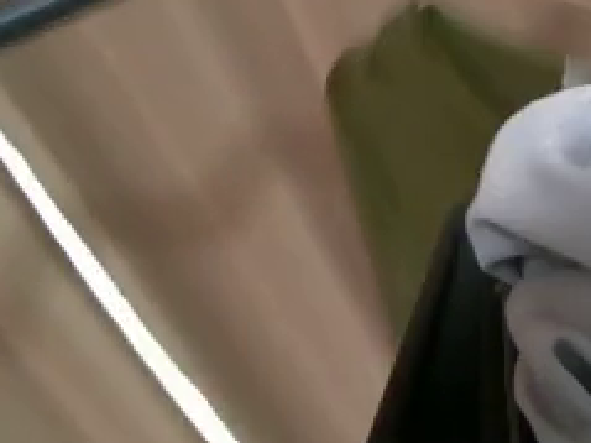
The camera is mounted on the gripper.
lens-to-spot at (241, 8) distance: 630 mm
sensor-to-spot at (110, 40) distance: 625 mm
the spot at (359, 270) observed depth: 742 mm
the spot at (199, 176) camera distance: 679 mm
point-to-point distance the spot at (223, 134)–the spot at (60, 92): 118 mm
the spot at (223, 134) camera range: 665 mm
